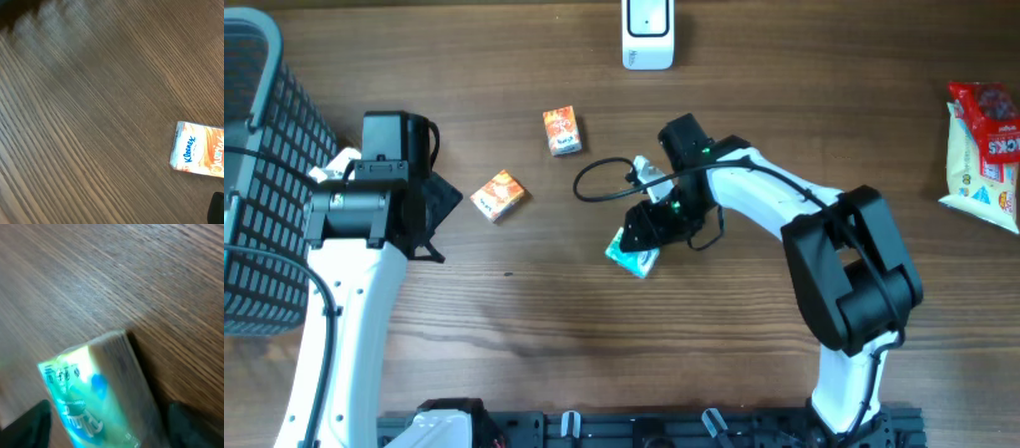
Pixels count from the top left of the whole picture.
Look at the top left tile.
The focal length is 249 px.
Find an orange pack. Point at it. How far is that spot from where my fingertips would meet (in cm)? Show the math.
Where the fingertips would meet: at (82, 206), depth ≈ 9.5 cm
Orange pack: at (210, 149), depth ≈ 25.7 cm
Ahead = object depth - fingertip depth = 25.7 - 9.5 = 16.2 cm
Right of the fingertips ≈ 13.1 cm
Down from the fingertips ≈ -0.2 cm
Straight-line distance = sqrt(ahead^2 + right^2 + down^2) = sqrt(16.2^2 + 13.1^2 + (-0.2)^2) = 20.8 cm
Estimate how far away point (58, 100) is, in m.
0.293
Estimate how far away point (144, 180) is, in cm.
28.8
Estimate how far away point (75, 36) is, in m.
0.294
